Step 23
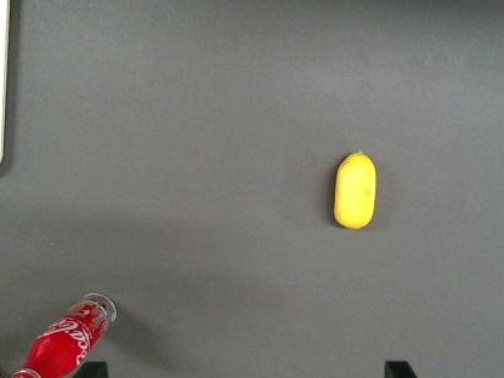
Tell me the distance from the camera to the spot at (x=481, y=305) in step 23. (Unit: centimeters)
57.3 cm

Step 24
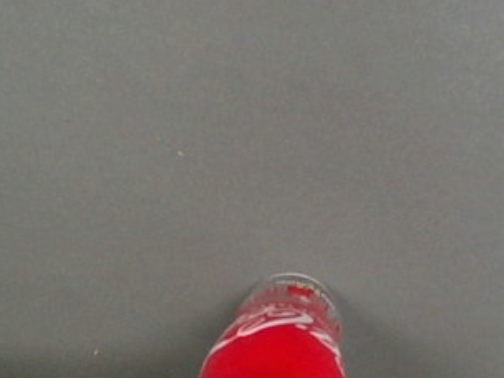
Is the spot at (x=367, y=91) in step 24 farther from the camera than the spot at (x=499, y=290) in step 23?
nope

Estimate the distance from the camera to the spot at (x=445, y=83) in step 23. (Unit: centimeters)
53.1 cm

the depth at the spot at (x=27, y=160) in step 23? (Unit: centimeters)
57.3 cm

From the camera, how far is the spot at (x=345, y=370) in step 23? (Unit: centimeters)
59.6 cm

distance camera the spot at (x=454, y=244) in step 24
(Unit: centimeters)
31.8 cm

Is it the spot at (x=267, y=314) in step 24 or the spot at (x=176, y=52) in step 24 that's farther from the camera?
the spot at (x=176, y=52) in step 24

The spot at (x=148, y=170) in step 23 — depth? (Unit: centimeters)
56.6 cm

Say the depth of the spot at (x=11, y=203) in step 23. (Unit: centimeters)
58.3 cm

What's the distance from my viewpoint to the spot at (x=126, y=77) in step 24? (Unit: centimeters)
33.1 cm

